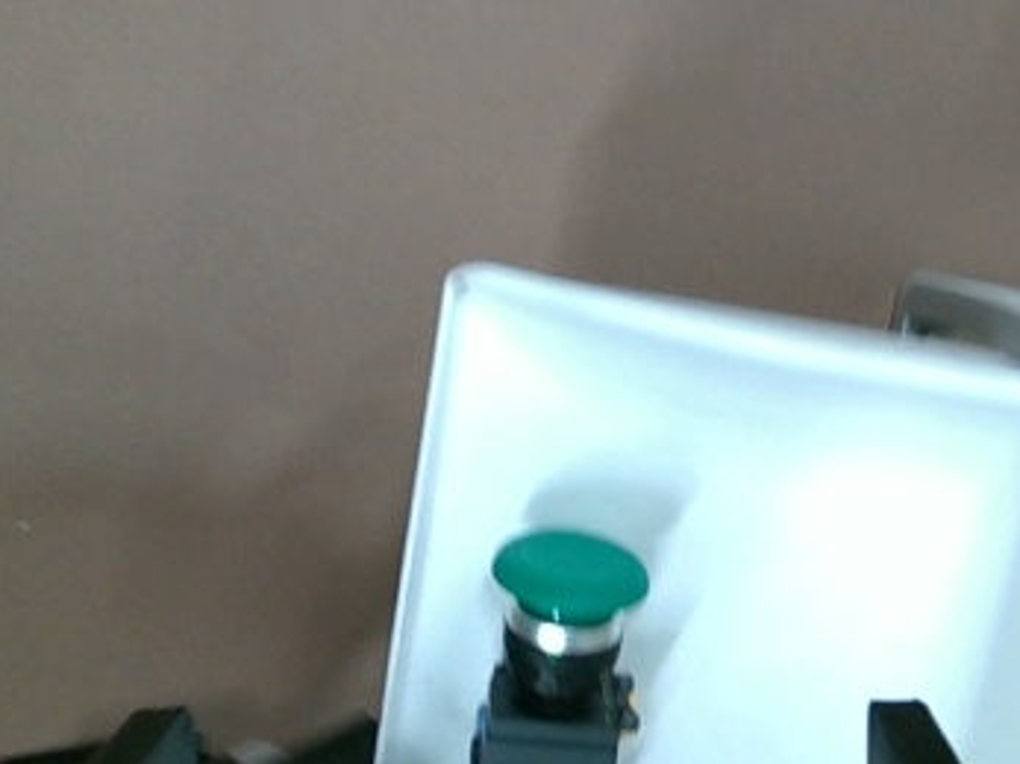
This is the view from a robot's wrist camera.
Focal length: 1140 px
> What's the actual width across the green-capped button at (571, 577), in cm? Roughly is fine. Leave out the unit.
4
